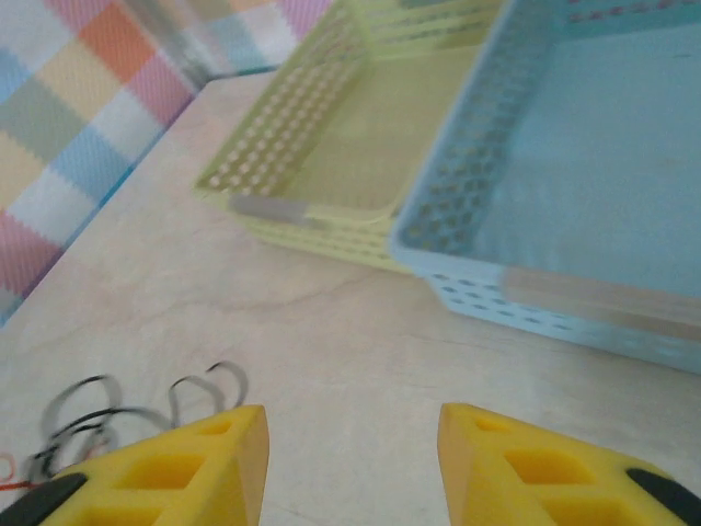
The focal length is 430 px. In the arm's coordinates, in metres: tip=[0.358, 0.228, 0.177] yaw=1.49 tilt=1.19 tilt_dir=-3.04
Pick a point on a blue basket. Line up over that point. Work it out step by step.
Blue basket: pixel (559, 181)
Spot straight below the gripper: below the picture
Gap right in the picture: about 0.091 m
Gap up in the picture: about 0.198 m
Picture right, in the arm's axes = (cos(yaw), sin(yaw)) = (cos(1.49), sin(1.49)) = (0.081, 0.997)
Picture up, in the arm's axes = (-sin(yaw), cos(yaw)) = (-0.997, 0.081)
Move = gap right * picture right + gap up * picture up = 0.091 * (0.081, 0.997) + 0.198 * (-0.997, 0.081) = (-0.190, 0.107) m
Goal = tip + move = (0.358, 0.228) + (-0.190, 0.107) = (0.168, 0.335) m
Length of the move = sqrt((-0.190)^2 + 0.107^2) = 0.218 m
Lined up already (within 0.02 m)? 0.218 >= 0.02, so no
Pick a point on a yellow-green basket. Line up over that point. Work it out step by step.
Yellow-green basket: pixel (318, 170)
Spot straight below the gripper: below the picture
Gap right in the picture: about -0.100 m
Gap up in the picture: about 0.315 m
Picture right, in the arm's axes = (cos(yaw), sin(yaw)) = (cos(1.49), sin(1.49)) = (0.081, 0.997)
Picture up, in the arm's axes = (-sin(yaw), cos(yaw)) = (-0.997, 0.081)
Move = gap right * picture right + gap up * picture up = -0.100 * (0.081, 0.997) + 0.315 * (-0.997, 0.081) = (-0.322, -0.074) m
Goal = tip + move = (0.358, 0.228) + (-0.322, -0.074) = (0.036, 0.154) m
Length of the move = sqrt((-0.322)^2 + (-0.074)^2) = 0.330 m
Lined up already (within 0.02 m)? 0.330 >= 0.02, so no
